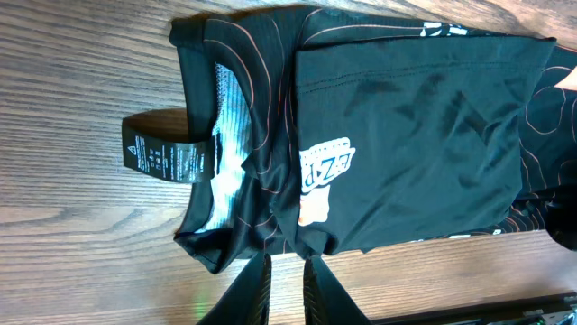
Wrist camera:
Prompt: Gust hitting the fabric near (388, 98) on its outward-facing side: would it move left or right in the photo?
Response: left

Prompt: If the fabric near (388, 98) were shoved to the left across the picture, would it head toward the middle or the edge?
Response: the middle

